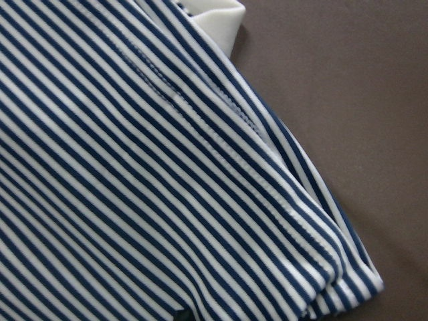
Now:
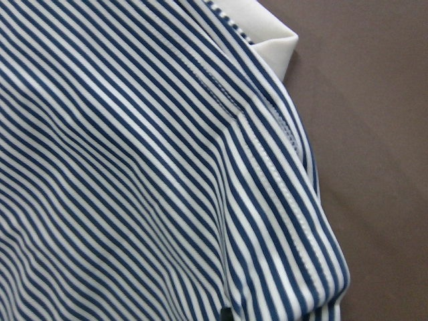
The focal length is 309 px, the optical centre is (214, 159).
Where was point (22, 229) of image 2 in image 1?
out of view
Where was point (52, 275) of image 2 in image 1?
out of view
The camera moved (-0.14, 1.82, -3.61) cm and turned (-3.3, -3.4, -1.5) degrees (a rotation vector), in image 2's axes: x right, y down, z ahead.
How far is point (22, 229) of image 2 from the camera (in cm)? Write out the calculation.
Same point in image 1: out of view, so can't triangulate
Estimated depth ≈ 21.2 cm
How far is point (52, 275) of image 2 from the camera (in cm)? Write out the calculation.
Same point in image 1: out of view, so can't triangulate
Estimated depth ≈ 20.6 cm
